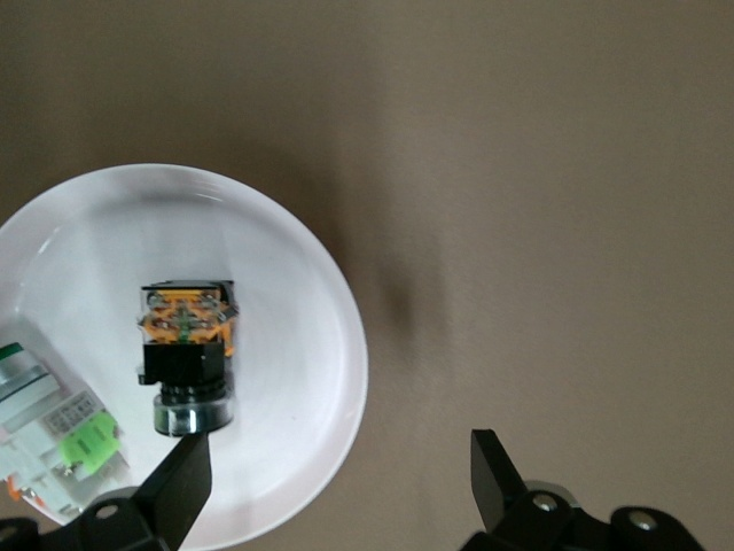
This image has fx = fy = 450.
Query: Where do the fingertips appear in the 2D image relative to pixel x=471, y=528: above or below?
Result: The fingertips appear above pixel x=471, y=528 in the 2D image.
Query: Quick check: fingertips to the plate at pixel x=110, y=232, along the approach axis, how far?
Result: 5.4 centimetres in the pointing direction.
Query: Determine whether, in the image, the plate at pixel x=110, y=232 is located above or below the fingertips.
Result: The plate at pixel x=110, y=232 appears above the fingertips in the image.
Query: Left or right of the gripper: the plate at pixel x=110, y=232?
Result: Left, I think.
